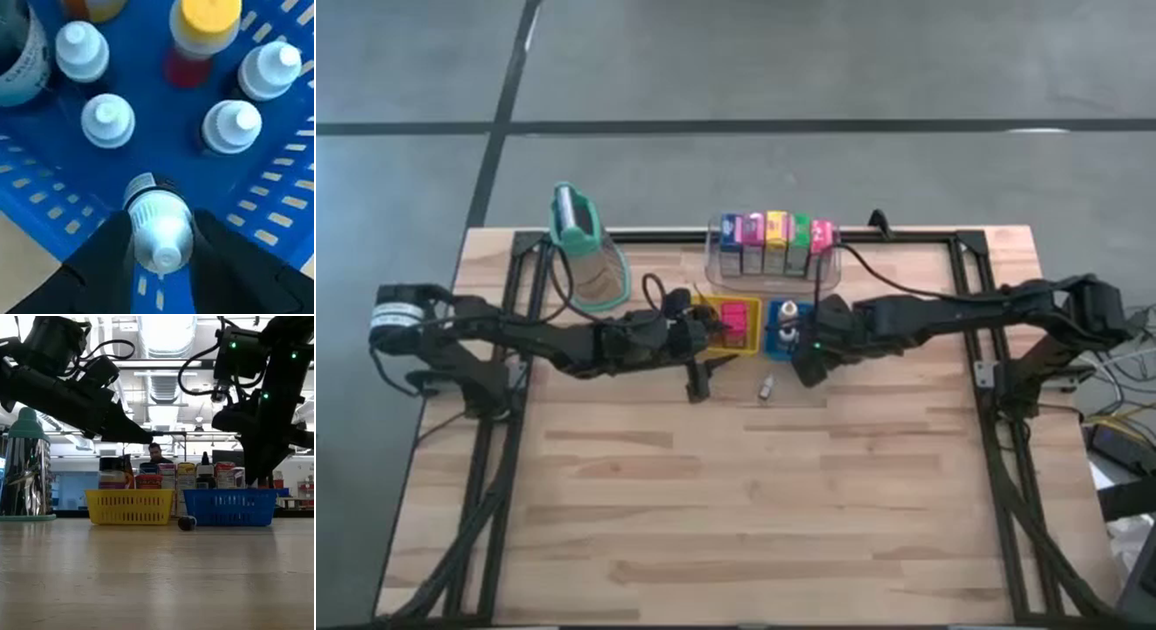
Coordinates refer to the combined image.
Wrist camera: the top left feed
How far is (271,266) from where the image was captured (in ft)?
0.245

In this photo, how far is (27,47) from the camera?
116 millimetres

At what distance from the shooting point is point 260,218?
0.486 feet

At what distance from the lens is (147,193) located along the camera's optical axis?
0.108 metres

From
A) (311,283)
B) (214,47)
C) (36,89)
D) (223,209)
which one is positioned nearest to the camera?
(311,283)

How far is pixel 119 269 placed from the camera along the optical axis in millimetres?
75

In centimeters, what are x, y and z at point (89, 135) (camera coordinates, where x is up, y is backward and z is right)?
(0.7, -14.0, -2.2)

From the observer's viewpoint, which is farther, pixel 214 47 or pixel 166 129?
pixel 166 129

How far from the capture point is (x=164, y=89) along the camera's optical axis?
176 mm

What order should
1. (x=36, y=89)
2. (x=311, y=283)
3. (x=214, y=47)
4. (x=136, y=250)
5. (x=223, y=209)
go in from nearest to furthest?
(x=311, y=283) < (x=136, y=250) < (x=214, y=47) < (x=36, y=89) < (x=223, y=209)

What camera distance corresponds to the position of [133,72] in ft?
0.574

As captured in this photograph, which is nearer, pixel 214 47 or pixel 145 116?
pixel 214 47

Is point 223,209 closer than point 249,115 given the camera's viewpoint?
No

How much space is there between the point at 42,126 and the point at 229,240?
108 mm

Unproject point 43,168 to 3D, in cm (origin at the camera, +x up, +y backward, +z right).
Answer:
(-0.4, -16.2, -4.3)

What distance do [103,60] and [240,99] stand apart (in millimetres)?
51

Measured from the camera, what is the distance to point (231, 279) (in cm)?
7.3

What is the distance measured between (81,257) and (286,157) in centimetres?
10.8

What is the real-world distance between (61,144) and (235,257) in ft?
0.361

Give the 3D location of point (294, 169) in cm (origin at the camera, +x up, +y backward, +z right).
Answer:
(-0.4, -15.3, 4.7)

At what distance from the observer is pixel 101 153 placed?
17.3cm

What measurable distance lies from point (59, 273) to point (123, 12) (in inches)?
5.10
